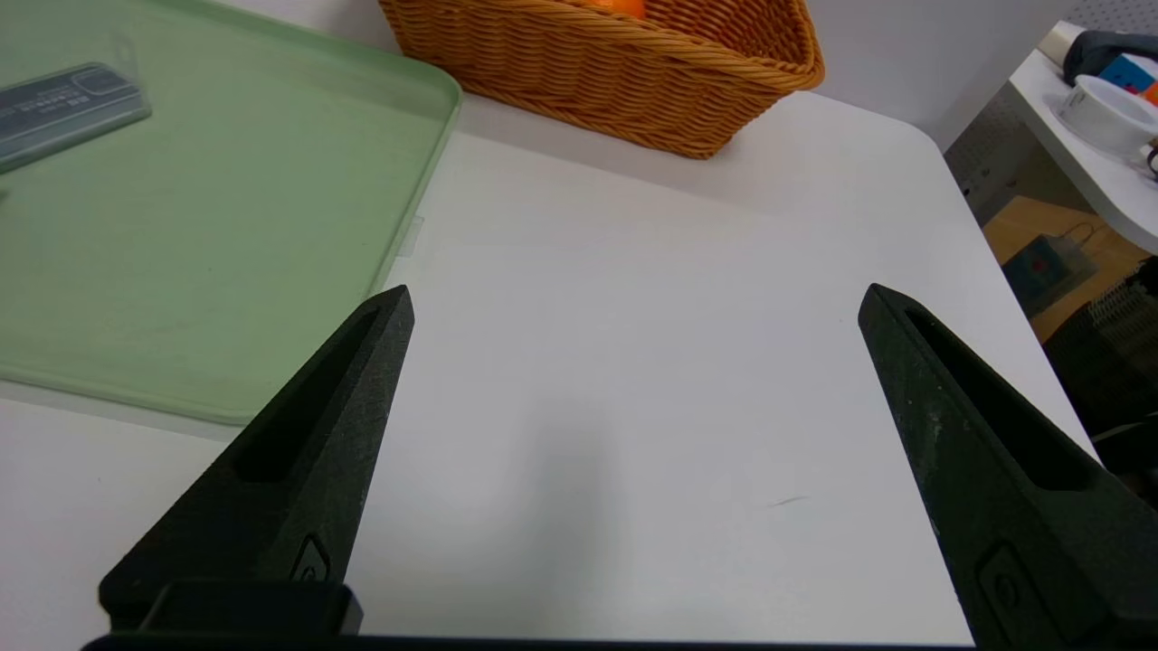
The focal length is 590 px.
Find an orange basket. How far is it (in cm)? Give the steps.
Position in the image: (661, 80)
Endpoints: (458, 79), (821, 79)
Size in the image = 821 - 458 = 363 px
Physical size ≈ 22.8 cm
Depth = focal length · physical size / size in the image = 590 · 22.8 / 363 = 37.1 cm
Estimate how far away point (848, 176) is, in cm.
45.6
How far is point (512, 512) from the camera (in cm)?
22.8
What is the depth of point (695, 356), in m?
0.302
